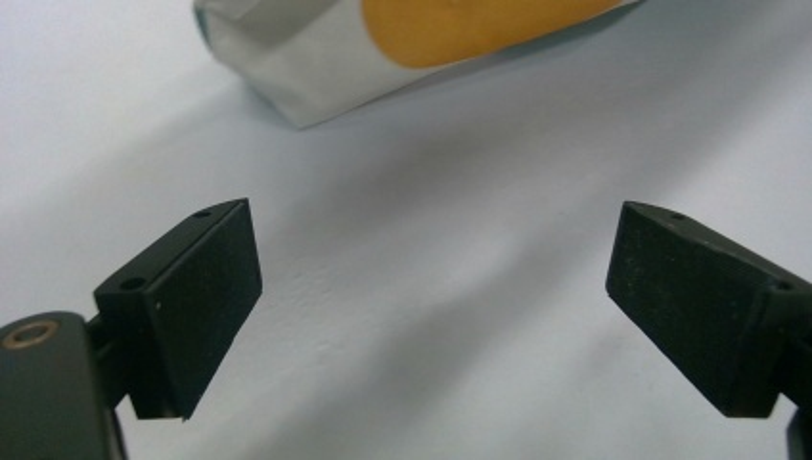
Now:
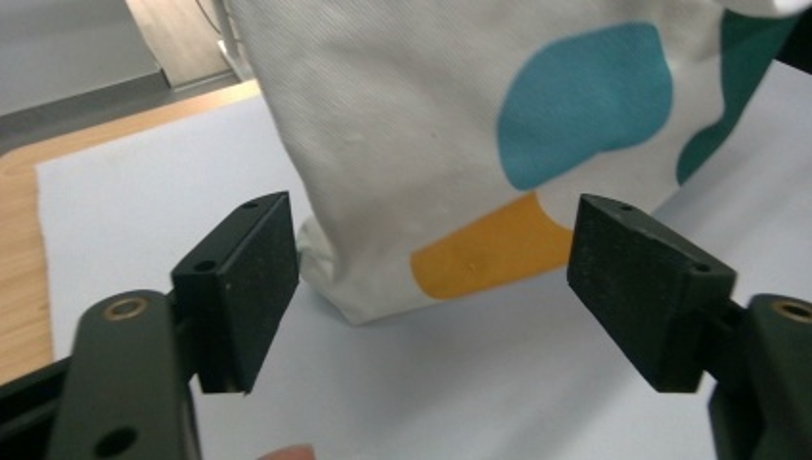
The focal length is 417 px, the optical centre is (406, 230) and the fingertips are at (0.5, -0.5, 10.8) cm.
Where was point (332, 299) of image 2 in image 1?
[262, 89]
